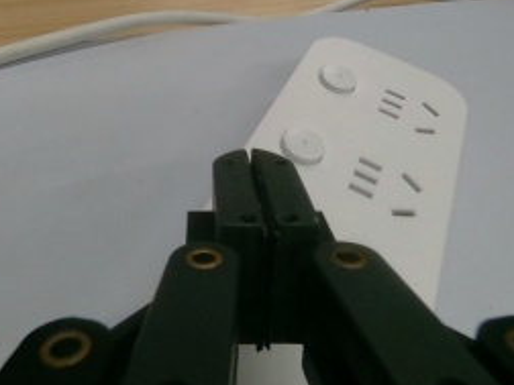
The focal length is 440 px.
Is the breadth of the round button @ (300,141) smaller than 1 inch? -> yes
